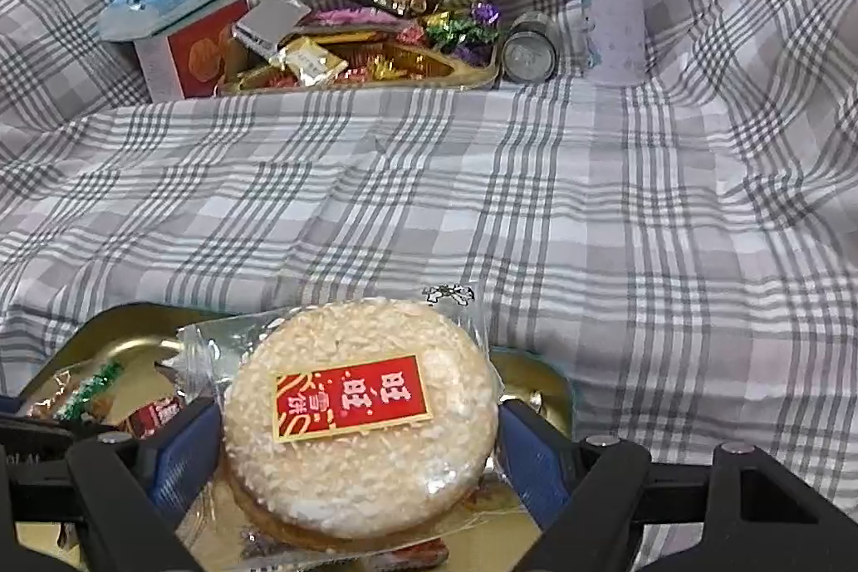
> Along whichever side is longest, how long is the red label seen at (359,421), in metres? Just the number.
0.033
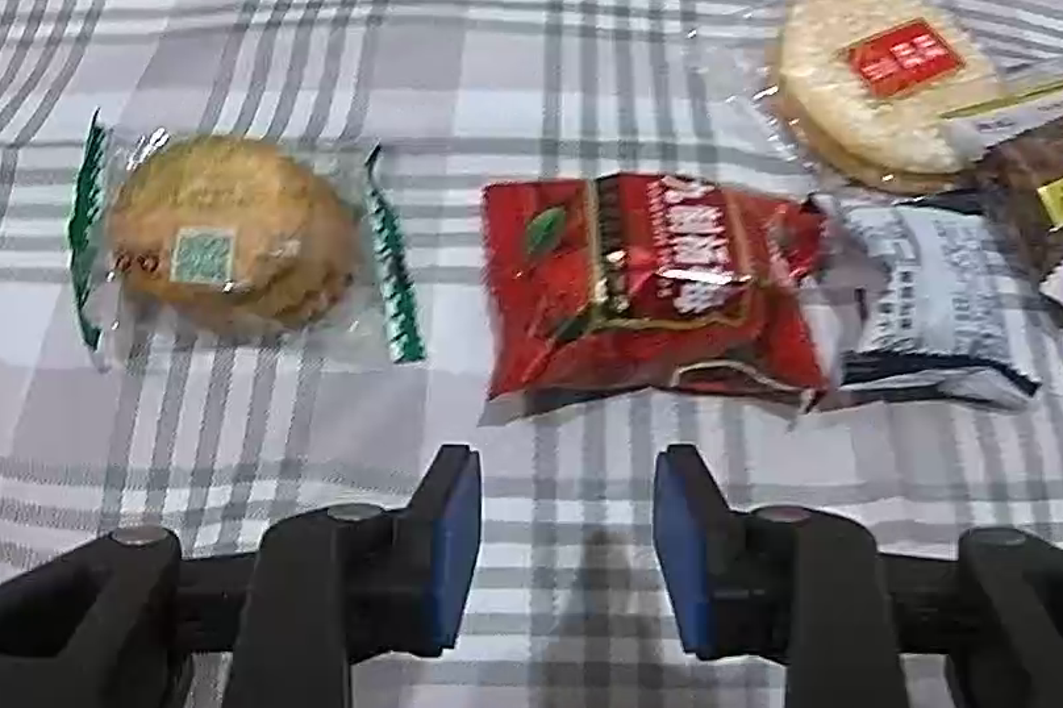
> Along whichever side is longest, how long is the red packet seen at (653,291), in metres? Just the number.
0.073
